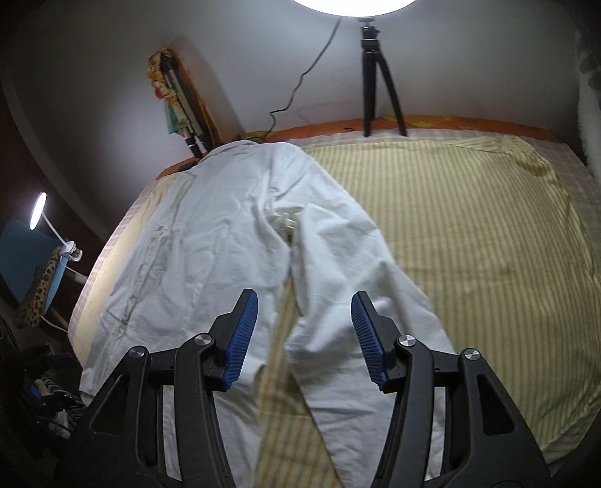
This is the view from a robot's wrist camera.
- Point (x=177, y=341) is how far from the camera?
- 219 mm.
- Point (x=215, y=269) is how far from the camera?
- 259 mm.
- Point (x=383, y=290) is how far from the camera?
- 184 mm.
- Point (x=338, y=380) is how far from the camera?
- 156 mm.
